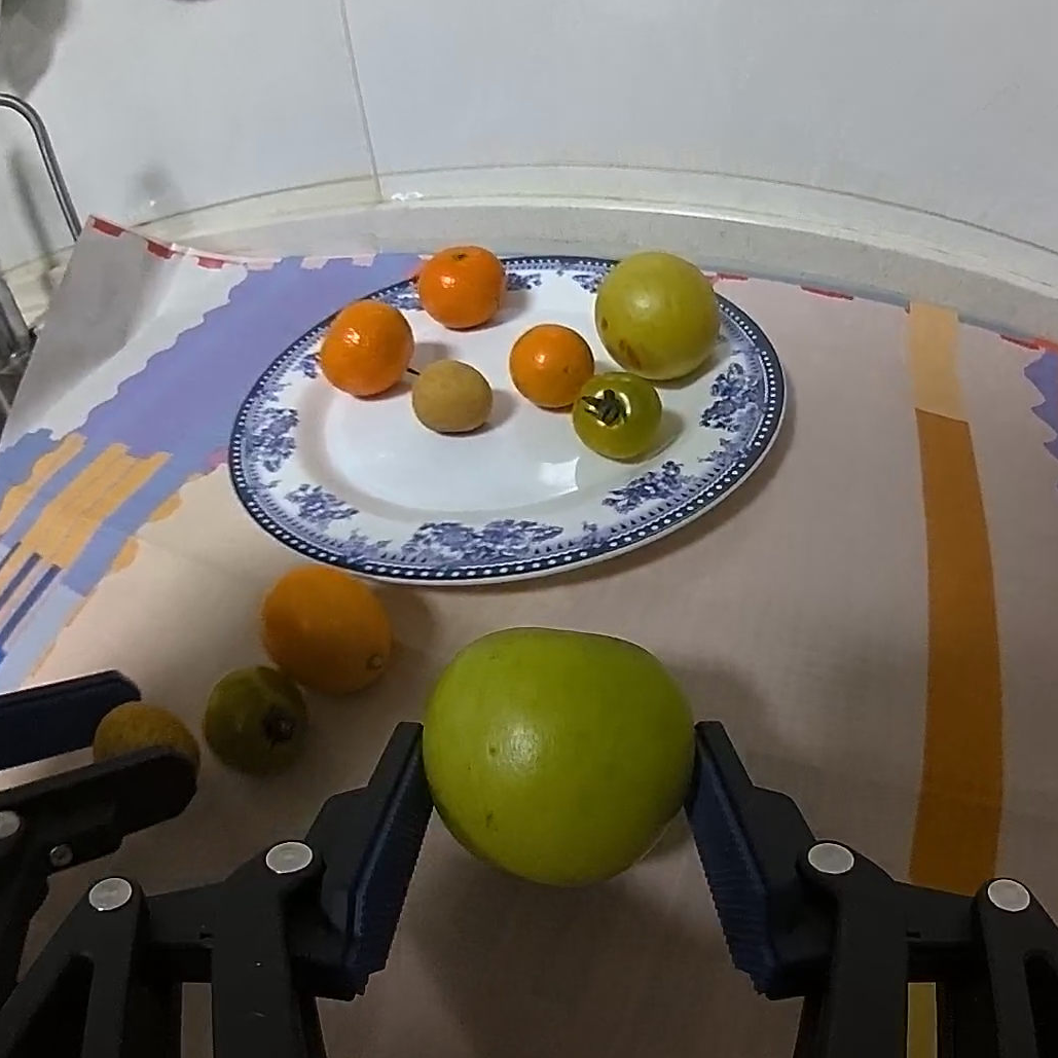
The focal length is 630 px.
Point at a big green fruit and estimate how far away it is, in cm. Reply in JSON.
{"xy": [654, 301], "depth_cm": 21.1}
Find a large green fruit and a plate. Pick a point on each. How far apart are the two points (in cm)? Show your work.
Large green fruit: at (557, 741), depth ~ 9.0 cm
Plate: at (340, 477), depth ~ 21.6 cm
Difference across the image ~ 9.6 cm
Depth difference = 21.6 - 9.0 = 12.6 cm
Straight-line distance = sqrt(difference across the image**2 + depth difference**2) = sqrt(9.6**2 + 12.6**2) = 15.8 cm
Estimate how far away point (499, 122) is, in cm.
28.0
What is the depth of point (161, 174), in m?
0.365
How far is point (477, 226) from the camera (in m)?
0.320
